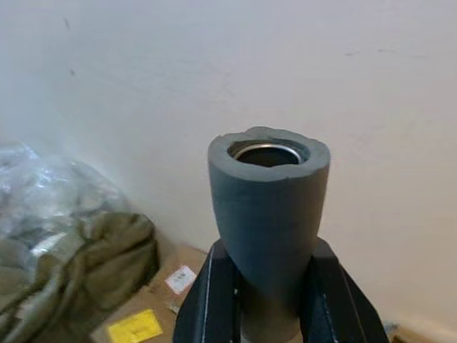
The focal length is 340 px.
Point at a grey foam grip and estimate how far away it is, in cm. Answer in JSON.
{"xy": [267, 207], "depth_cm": 6.6}
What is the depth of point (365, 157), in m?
0.466
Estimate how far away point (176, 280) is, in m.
0.788
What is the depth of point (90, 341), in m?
0.708
